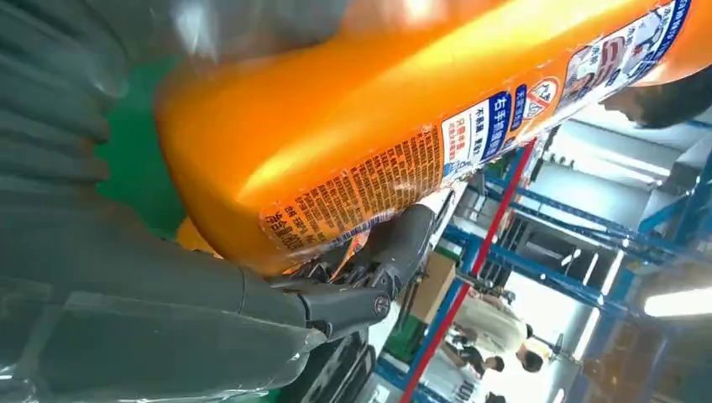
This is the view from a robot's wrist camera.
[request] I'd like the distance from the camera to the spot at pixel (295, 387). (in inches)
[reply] roughly 26.6 in
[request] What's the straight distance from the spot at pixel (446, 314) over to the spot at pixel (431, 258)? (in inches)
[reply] roughly 52.0 in
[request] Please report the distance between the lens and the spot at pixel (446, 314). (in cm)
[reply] roughly 235.3 cm
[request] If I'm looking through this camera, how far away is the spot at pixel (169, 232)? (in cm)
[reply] roughly 31.4 cm
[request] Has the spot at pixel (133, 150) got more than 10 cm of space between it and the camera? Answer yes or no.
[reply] yes
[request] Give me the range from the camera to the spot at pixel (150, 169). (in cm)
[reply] roughly 27.3 cm
